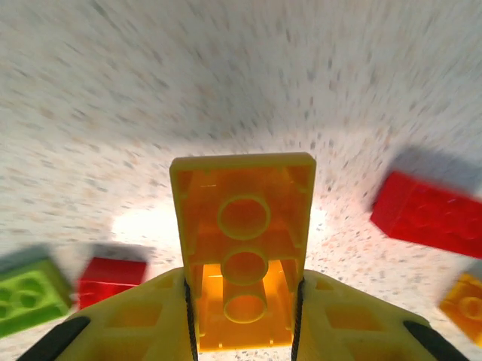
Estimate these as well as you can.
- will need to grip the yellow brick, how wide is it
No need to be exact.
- 0.03 m.
